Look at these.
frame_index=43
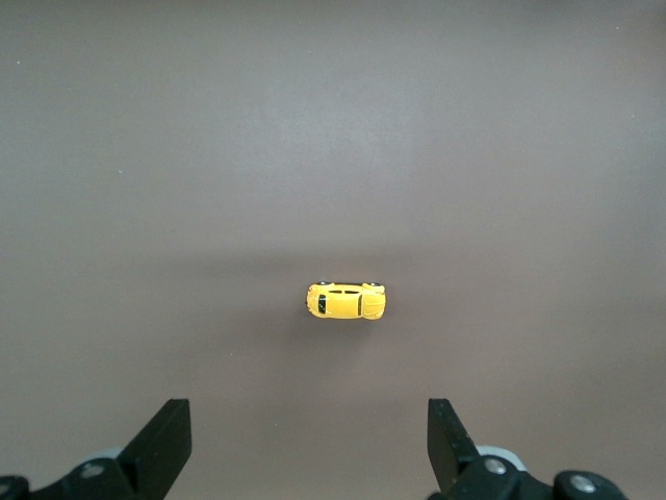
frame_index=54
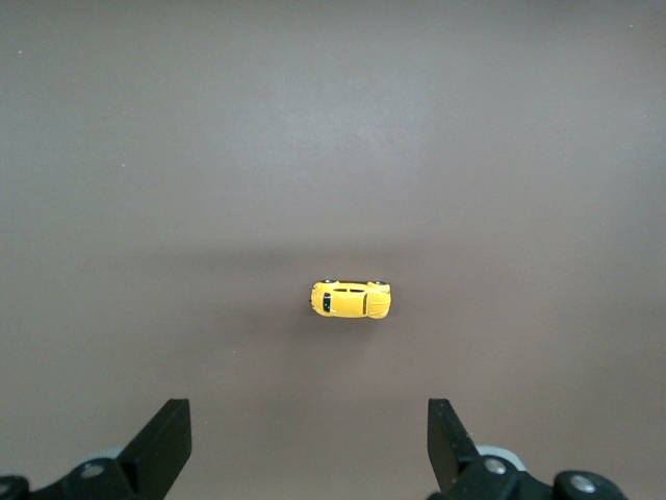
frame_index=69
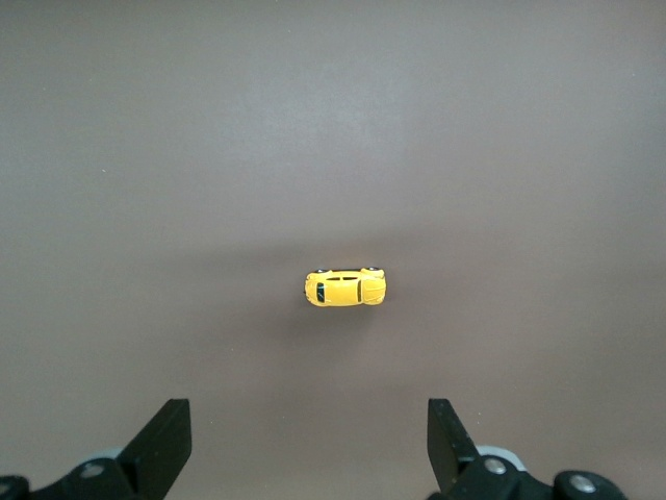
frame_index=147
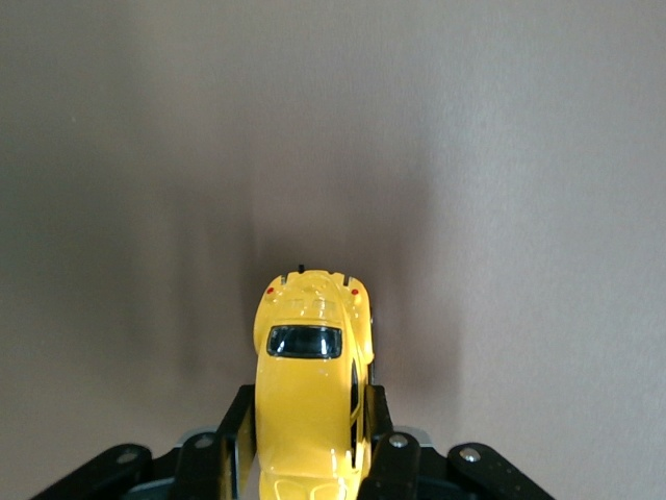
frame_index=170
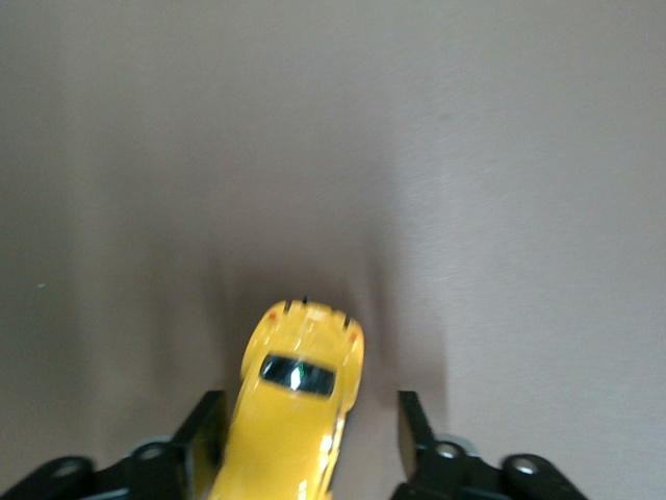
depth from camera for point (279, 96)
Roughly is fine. about 166 mm
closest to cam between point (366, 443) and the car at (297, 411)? the car at (297, 411)
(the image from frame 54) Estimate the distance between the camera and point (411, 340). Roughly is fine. about 568 mm
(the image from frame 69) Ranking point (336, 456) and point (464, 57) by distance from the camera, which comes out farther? point (336, 456)
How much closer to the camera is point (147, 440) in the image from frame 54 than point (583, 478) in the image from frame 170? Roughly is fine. 41 mm
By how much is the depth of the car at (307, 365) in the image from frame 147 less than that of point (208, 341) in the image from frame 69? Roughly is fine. 418 mm
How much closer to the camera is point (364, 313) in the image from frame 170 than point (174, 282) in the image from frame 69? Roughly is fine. 368 mm
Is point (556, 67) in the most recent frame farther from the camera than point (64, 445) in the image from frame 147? no
